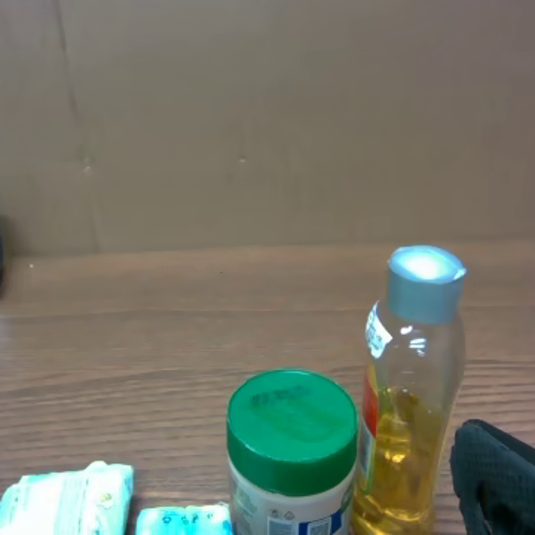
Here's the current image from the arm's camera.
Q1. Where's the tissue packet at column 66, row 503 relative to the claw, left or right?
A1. left

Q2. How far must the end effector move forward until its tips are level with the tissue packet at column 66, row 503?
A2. 10.9 cm

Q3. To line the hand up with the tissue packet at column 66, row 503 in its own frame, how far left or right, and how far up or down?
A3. 8.4 cm left and 15.2 cm down

